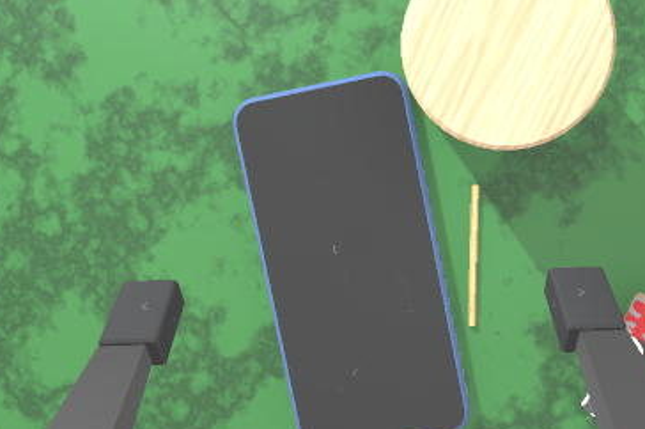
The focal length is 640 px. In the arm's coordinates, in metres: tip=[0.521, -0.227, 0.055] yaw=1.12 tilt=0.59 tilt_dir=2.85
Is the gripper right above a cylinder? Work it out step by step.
Cylinder: pixel (509, 41)
Going straight down, the gripper lands at: (405, 209)
Gap right in the picture ≈ 0.035 m
Gap up in the picture ≈ 0.055 m
Picture right, in the arm's axes = (cos(yaw), sin(yaw)) = (cos(1.12), sin(1.12)) = (0.436, 0.900)
Picture up, in the arm's axes = (-sin(yaw), cos(yaw)) = (-0.900, 0.436)
Move = gap right * picture right + gap up * picture up = 0.035 * (0.436, 0.900) + 0.055 * (-0.900, 0.436) = (-0.034, 0.055) m
Target = tip + move = (0.521, -0.227) + (-0.034, 0.055) = (0.487, -0.172) m
Length of the move = sqrt((-0.034)^2 + 0.055^2) = 0.065 m
Lined up (within 0.02 m)? 0.065 >= 0.02, so no
